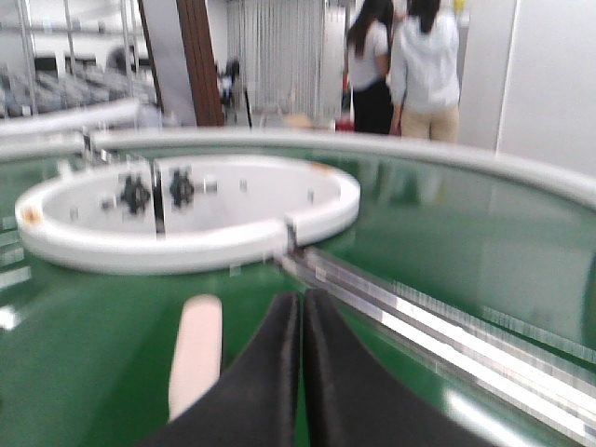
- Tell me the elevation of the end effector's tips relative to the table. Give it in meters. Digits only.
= 0.221
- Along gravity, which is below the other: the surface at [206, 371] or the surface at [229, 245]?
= surface at [229, 245]
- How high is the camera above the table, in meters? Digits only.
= 0.287
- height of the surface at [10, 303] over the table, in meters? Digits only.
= 0.000
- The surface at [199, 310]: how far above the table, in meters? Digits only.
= 0.059
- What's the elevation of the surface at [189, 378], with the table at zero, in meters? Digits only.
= 0.058
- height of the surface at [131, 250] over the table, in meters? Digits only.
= 0.034
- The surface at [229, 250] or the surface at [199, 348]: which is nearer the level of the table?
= surface at [229, 250]
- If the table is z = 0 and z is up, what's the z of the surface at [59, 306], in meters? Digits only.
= 0.000
